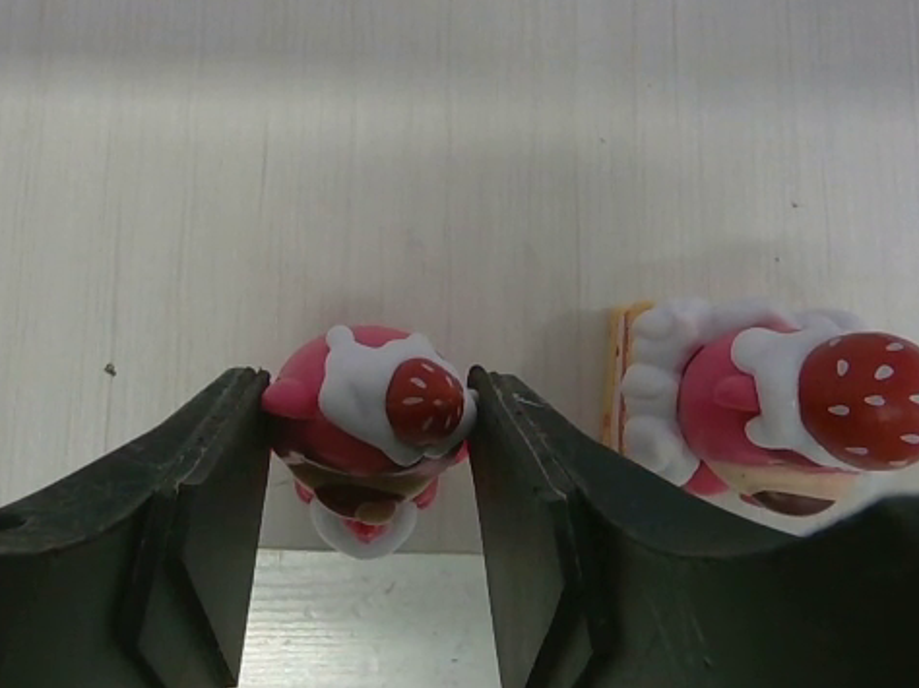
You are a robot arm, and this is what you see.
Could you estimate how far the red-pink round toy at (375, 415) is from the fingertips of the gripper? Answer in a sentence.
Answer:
The gap from the gripper tips to the red-pink round toy at (375, 415) is around 0.028 metres.
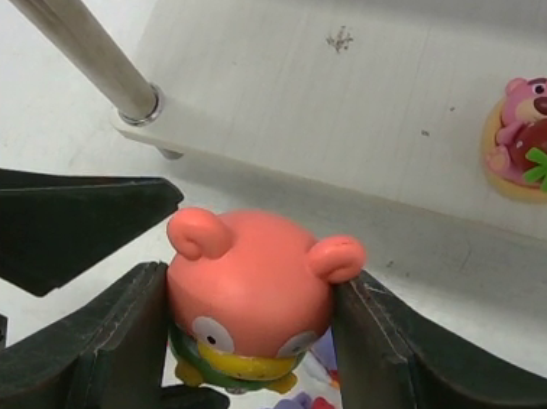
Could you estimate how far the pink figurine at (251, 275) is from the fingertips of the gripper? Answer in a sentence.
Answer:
The gap from the gripper tips to the pink figurine at (251, 275) is around 0.026 metres.
